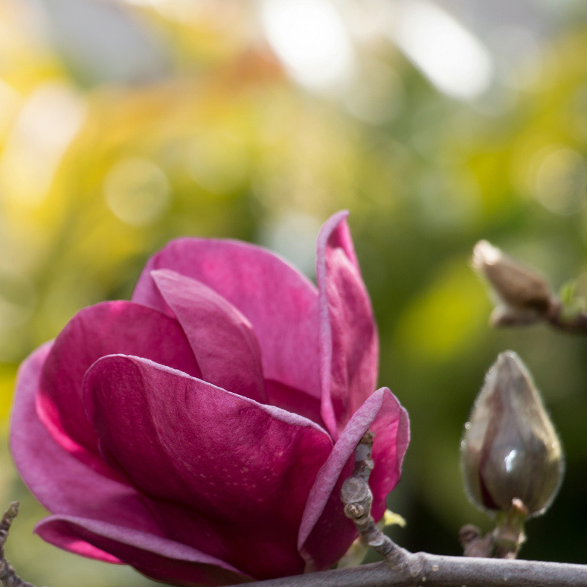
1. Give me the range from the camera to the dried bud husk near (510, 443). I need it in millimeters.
About 380 mm.
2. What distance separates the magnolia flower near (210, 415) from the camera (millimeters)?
About 321 mm.
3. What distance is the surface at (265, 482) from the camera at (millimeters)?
About 334 mm.
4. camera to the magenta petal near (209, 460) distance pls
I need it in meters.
About 0.329 m.
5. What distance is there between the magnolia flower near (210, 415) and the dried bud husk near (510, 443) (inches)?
About 3.7 in.
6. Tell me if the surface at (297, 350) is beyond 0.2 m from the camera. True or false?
True.
